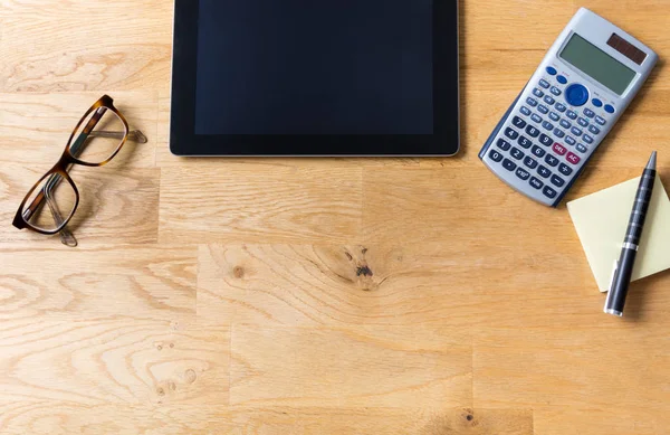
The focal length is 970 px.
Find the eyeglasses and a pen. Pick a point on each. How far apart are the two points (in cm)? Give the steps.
Eyeglasses: at (58, 179), depth ≈ 83.7 cm
Pen: at (631, 242), depth ≈ 78.9 cm
Gap across the image ≈ 48.0 cm
Depth gap = 83.7 - 78.9 = 4.8 cm
Distance = √(gap across the image² + depth gap²) = √(48.0² + 4.8²) = 48.2 cm
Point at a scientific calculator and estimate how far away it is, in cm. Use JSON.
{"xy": [566, 109], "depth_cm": 81.2}
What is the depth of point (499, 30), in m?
0.838
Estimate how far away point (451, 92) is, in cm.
82.1
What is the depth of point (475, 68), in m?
0.835
